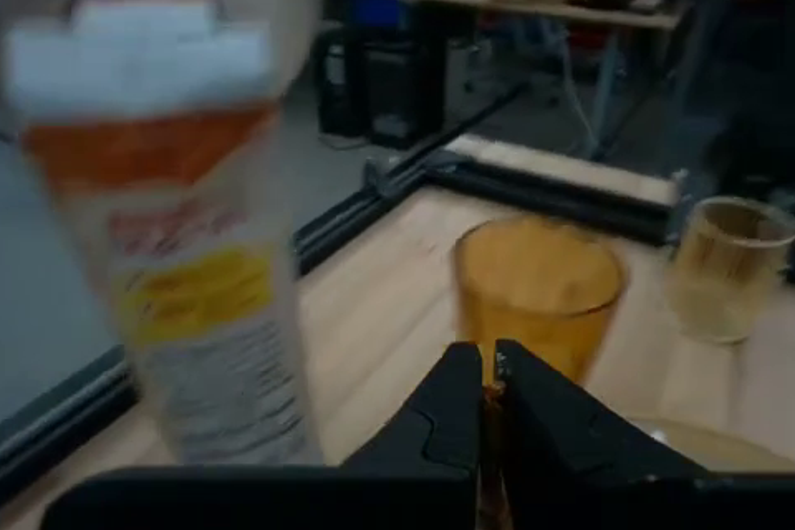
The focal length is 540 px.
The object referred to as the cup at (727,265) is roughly 12.7 centimetres long.
